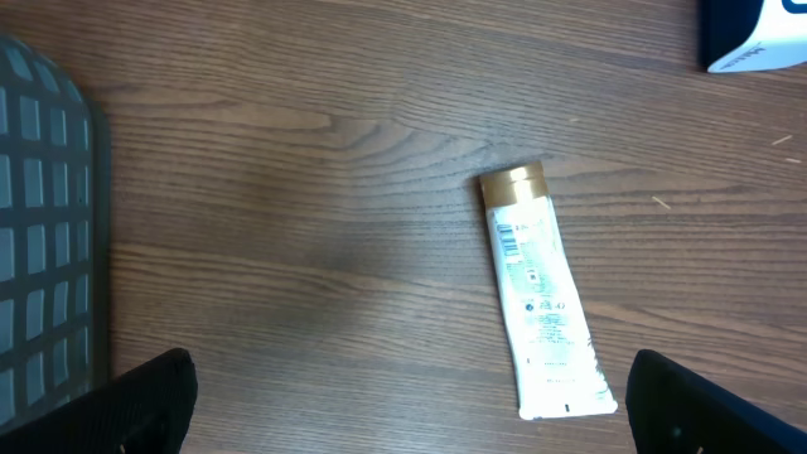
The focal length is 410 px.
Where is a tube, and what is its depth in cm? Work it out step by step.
Position in the image: (561, 384)
Opposite edges: (526, 165), (569, 415)
Apparent size = sqrt((569 - 526)**2 + (415 - 165)**2) = 254 px
Physical size ~ 20.0 cm
Distance from the camera = focal length * physical size / apparent size = 410 * 20.0 / 254 = 32.3 cm
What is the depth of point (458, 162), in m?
0.336
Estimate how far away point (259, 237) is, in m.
0.327
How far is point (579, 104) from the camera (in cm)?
34.2
